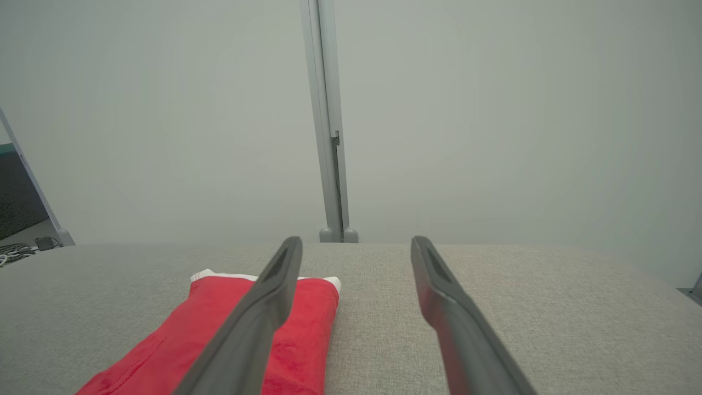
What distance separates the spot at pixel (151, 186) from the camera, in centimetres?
Around 77.5 cm.

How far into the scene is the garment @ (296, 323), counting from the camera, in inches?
About 8.0 in from the camera.

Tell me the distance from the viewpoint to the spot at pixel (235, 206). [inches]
It's about 30.4 in away.

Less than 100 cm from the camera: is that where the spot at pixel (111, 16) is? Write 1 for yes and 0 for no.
1

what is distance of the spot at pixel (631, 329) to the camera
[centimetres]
Roughly 23.2 cm.

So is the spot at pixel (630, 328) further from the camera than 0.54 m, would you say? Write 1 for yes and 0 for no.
0

